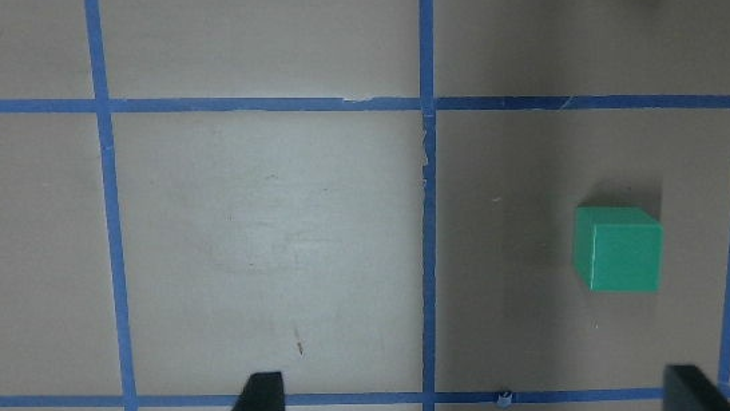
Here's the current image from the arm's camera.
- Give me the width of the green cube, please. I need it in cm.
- I'd say 6.2 centimetres.
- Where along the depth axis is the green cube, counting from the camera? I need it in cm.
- Approximately 42.9 centimetres.
